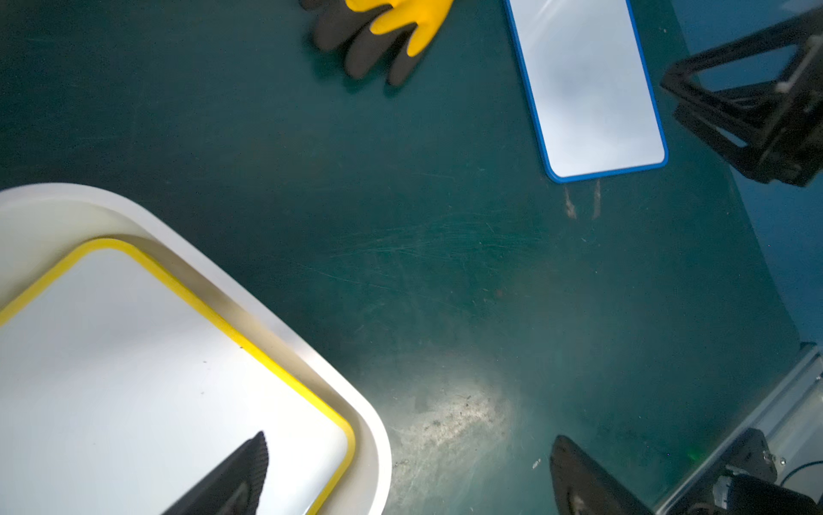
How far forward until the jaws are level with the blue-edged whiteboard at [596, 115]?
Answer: approximately 33 centimeters
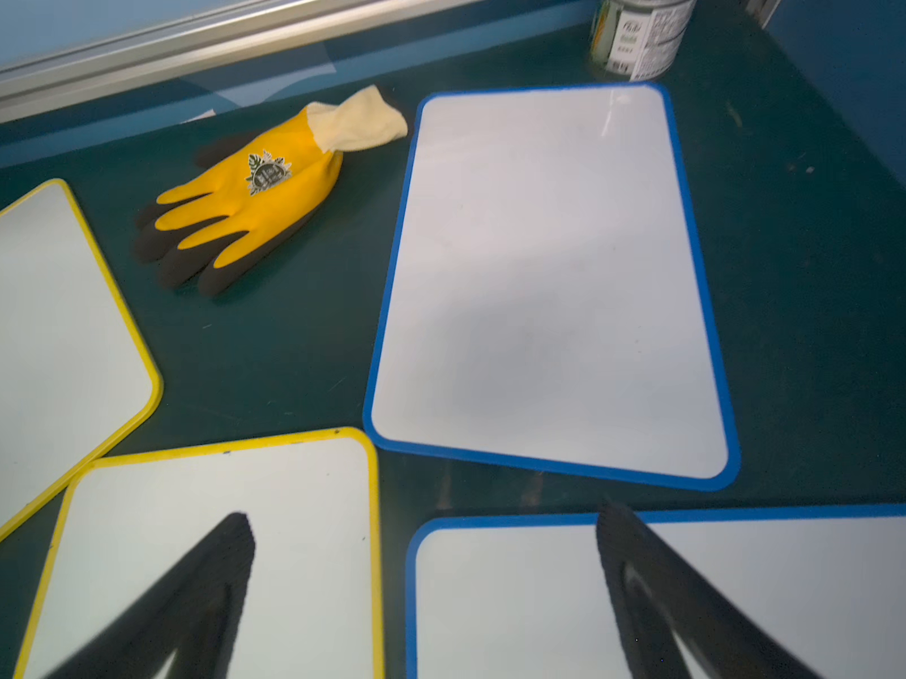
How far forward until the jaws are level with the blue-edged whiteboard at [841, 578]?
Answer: approximately 5 centimeters
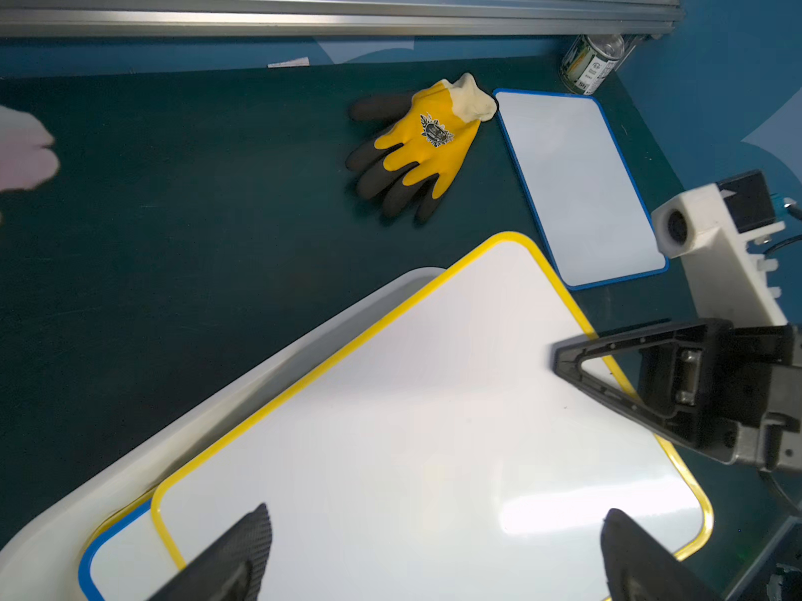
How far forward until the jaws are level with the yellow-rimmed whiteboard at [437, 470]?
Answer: approximately 9 centimeters
